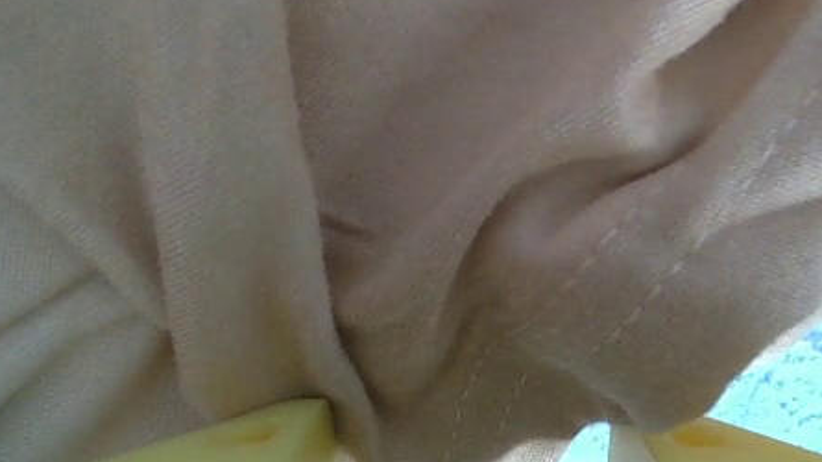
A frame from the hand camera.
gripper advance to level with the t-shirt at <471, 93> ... 0.8cm
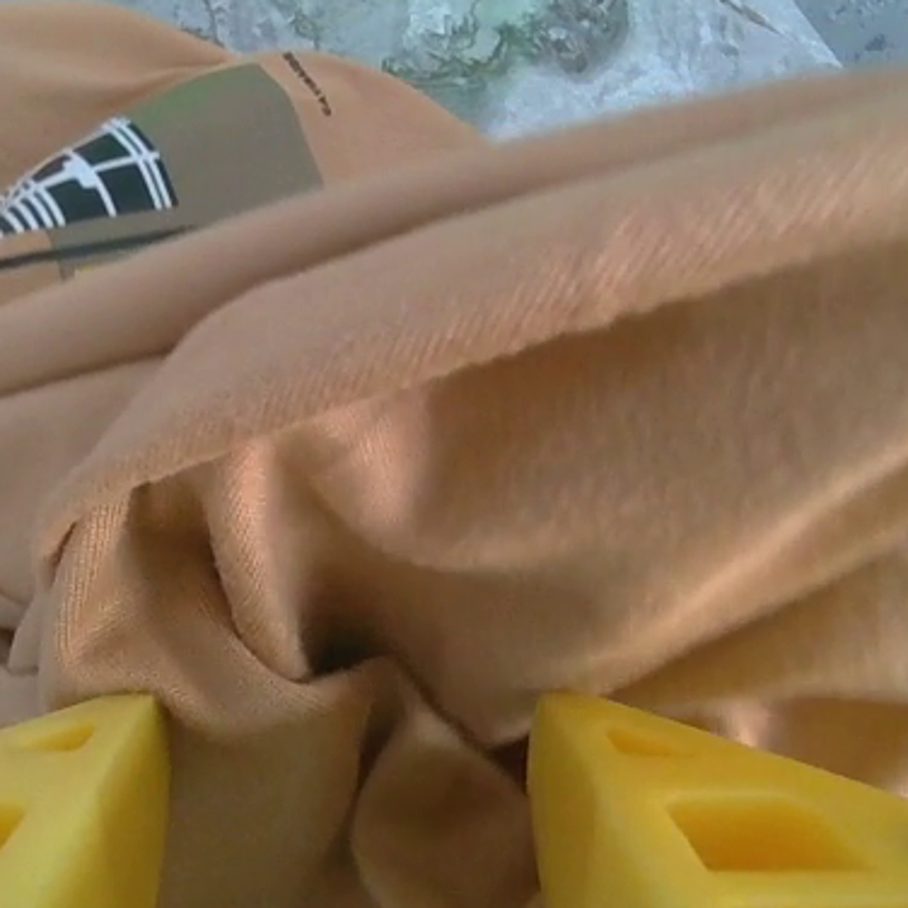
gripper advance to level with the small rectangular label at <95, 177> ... 16.4cm
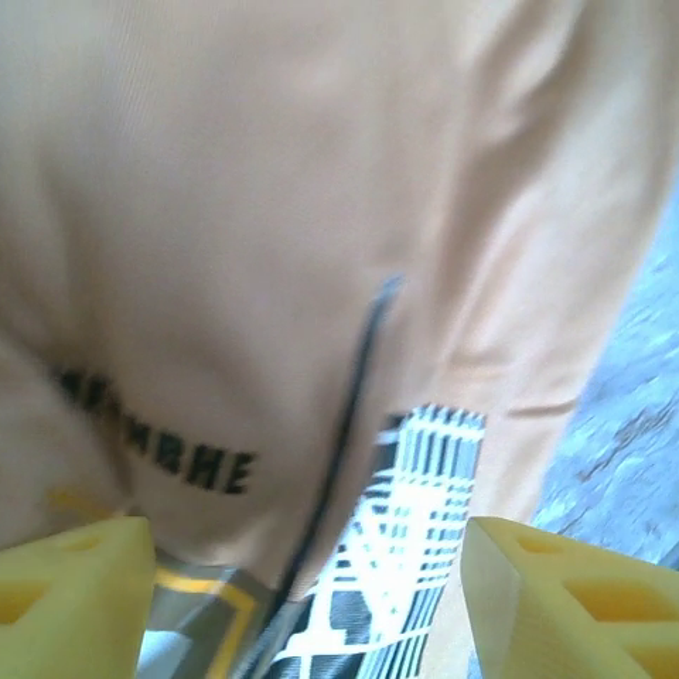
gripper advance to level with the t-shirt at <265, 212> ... 4.7cm
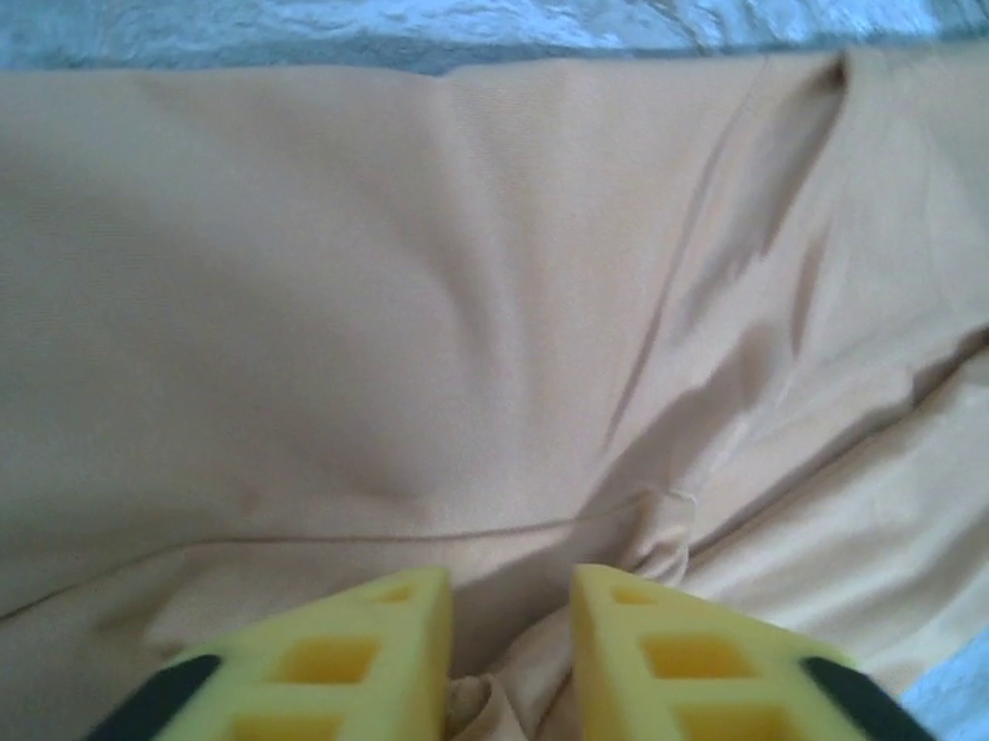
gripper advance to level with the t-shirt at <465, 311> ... 5.4cm
